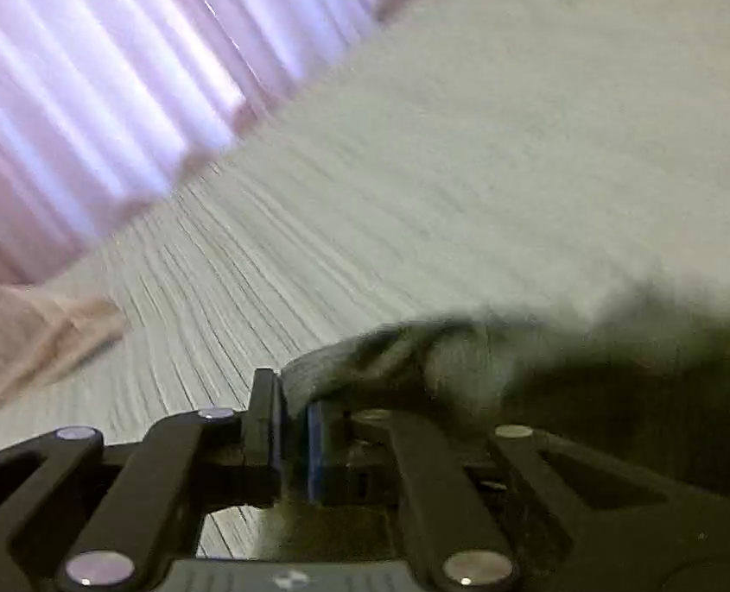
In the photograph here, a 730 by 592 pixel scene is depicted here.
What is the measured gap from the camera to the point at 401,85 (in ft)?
3.64

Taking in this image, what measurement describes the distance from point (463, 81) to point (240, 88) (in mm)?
952

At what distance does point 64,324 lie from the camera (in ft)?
2.88

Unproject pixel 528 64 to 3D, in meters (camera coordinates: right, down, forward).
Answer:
(0.257, -0.347, 0.923)

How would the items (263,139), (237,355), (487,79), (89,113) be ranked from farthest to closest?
(89,113) → (263,139) → (487,79) → (237,355)

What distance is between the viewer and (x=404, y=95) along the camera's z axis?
3.499 ft

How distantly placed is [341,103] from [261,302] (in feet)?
1.85

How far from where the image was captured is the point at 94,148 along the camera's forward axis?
1.68 meters

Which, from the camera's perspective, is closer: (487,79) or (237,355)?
(237,355)

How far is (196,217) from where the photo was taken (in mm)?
1137

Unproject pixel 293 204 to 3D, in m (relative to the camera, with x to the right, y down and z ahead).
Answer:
(-0.107, -0.136, 0.957)

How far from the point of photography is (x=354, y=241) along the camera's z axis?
79.1cm

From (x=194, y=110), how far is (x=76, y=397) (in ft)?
3.88

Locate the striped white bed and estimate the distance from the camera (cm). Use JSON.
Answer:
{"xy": [475, 162], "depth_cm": 78.3}

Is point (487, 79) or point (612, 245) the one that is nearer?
point (612, 245)

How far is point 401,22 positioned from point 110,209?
3.230ft

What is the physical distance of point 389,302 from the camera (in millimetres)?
666

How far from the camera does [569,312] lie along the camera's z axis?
52.8 cm

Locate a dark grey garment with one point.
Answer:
[691,369]
